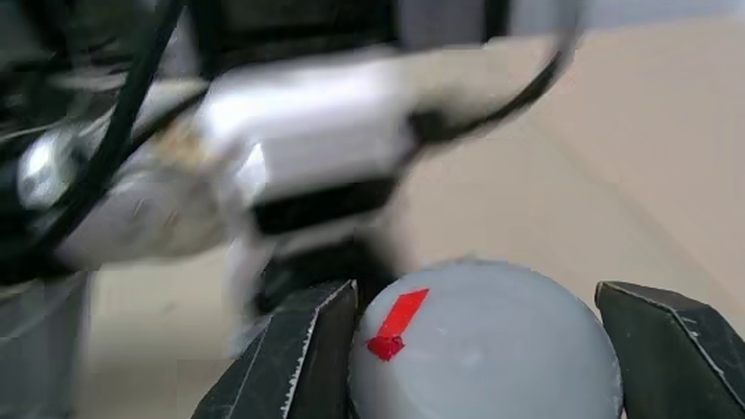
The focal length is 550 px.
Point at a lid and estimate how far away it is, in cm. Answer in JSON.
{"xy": [484, 401], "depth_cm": 8.2}
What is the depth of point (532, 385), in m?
0.084
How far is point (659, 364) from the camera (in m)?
0.078
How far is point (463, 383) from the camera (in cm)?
8.4
